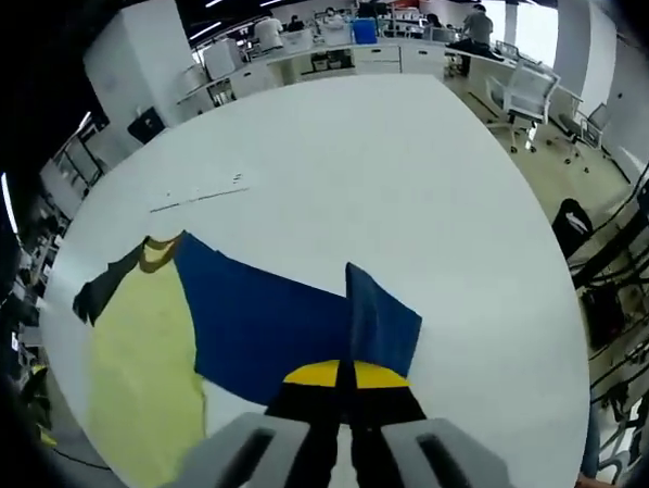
Tell which is farther away: the spot at pixel <215, 278> or the spot at pixel <402, 285>.
=> the spot at pixel <215, 278>
Quick one: depth of the blue sleeve at <274, 325>? Use inches.
=> about 8.4 inches
How much distance separates the camera from the spot at pixel <420, 145>? Use inches.
=> about 13.2 inches
